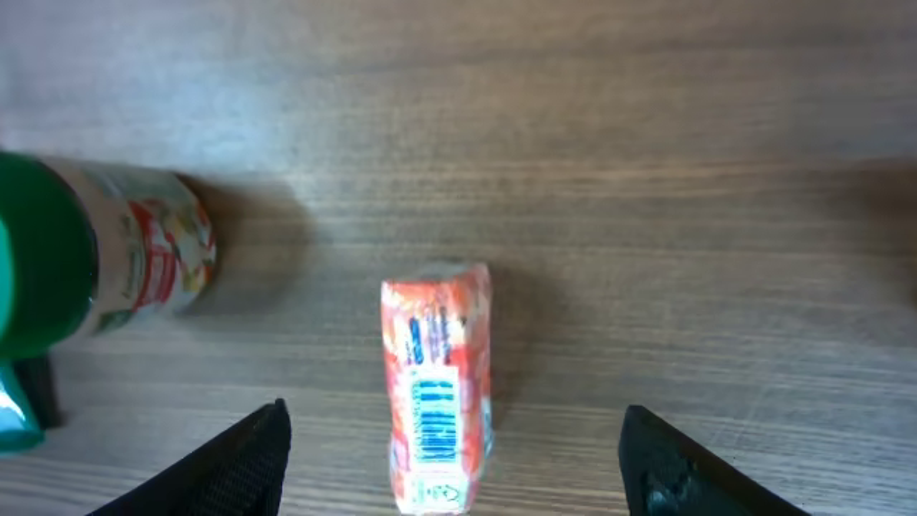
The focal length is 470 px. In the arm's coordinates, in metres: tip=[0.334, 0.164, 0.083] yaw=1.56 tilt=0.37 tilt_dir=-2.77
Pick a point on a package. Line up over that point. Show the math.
Package: pixel (437, 300)
Going straight down, the gripper lands at: (475, 362)
Error right in the image ≈ -0.011 m
Error up in the image ≈ 0.018 m
Image right, in the arm's axes = (cos(yaw), sin(yaw)) = (cos(1.56), sin(1.56)) = (0.011, 1.000)
Image up, in the arm's axes = (-sin(yaw), cos(yaw)) = (-1.000, 0.011)
Move = error right · image right + error up · image up = -0.011 · (0.011, 1.000) + 0.018 · (-1.000, 0.011) = (-0.018, -0.011) m
Goal = tip + move = (0.334, 0.164) + (-0.018, -0.011) = (0.316, 0.153) m
Length of the move = √((-0.018)² + (-0.011)²) = 0.021 m
Lined up already (within 0.02 m)? 0.021 ≥ 0.02, so no
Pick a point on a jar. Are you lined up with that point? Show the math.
Jar: pixel (106, 231)
Going straight down, the gripper lands at: (475, 362)
Error right in the image ≈ -0.121 m
Error up in the image ≈ 0.037 m
Image right, in the arm's axes = (cos(yaw), sin(yaw)) = (cos(1.56), sin(1.56)) = (0.011, 1.000)
Image up, in the arm's axes = (-sin(yaw), cos(yaw)) = (-1.000, 0.011)
Move = error right · image right + error up · image up = -0.121 · (0.011, 1.000) + 0.037 · (-1.000, 0.011) = (-0.038, -0.121) m
Goal = tip + move = (0.334, 0.164) + (-0.038, -0.121) = (0.296, 0.043) m
Length of the move = √((-0.038)² + (-0.121)²) = 0.127 m
Lined up (within 0.02 m)? 0.127 ≥ 0.02, so no
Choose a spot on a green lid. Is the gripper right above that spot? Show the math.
Green lid: pixel (46, 231)
Going straight down, the gripper lands at: (475, 362)
Error right in the image ≈ -0.122 m
Error up in the image ≈ 0.038 m
Image right, in the arm's axes = (cos(yaw), sin(yaw)) = (cos(1.56), sin(1.56)) = (0.011, 1.000)
Image up, in the arm's axes = (-sin(yaw), cos(yaw)) = (-1.000, 0.011)
Move = error right · image right + error up · image up = -0.122 · (0.011, 1.000) + 0.038 · (-1.000, 0.011) = (-0.039, -0.122) m
Goal = tip + move = (0.334, 0.164) + (-0.039, -0.122) = (0.295, 0.042) m
Length of the move = √((-0.039)² + (-0.122)²) = 0.128 m
Lined up (within 0.02 m)? 0.128 ≥ 0.02, so no
